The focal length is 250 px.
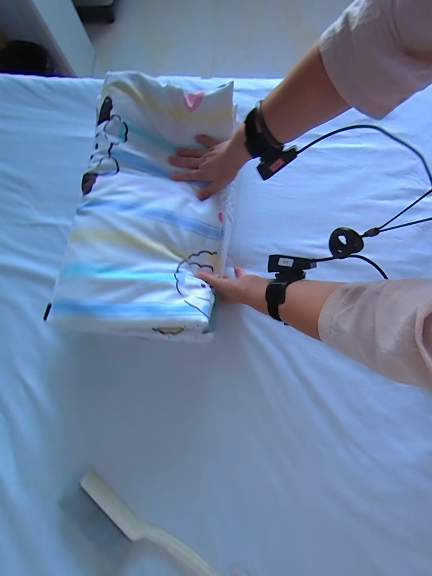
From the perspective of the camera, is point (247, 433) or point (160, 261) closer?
point (160, 261)

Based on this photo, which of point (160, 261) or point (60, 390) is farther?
point (60, 390)

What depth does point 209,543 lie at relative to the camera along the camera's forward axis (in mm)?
444

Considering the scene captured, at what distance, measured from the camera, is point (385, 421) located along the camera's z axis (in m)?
0.47

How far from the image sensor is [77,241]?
0.41m

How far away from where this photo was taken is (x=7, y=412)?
486 millimetres

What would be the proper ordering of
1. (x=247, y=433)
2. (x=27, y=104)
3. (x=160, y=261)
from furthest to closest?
(x=27, y=104)
(x=247, y=433)
(x=160, y=261)

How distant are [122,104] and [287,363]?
58.2 centimetres

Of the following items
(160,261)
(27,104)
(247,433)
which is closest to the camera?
(160,261)

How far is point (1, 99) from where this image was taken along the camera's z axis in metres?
0.59

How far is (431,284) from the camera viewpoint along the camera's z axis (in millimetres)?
231

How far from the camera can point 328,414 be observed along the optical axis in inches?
18.87

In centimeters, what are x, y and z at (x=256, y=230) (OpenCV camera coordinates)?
(8.8, -12.7, 54.4)

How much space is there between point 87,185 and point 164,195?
0.14 metres

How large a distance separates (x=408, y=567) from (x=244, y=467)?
31.5cm

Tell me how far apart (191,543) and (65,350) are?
16.80 inches

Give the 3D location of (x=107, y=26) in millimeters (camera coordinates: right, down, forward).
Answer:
(-594, -1428, 1354)

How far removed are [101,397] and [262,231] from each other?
18.95 inches

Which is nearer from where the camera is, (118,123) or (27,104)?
(118,123)

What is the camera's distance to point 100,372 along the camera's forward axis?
50.9 cm

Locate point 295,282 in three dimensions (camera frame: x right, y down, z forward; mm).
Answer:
(118, -7, 368)

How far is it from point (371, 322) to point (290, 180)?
1.332 feet

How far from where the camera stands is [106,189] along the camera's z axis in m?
0.44
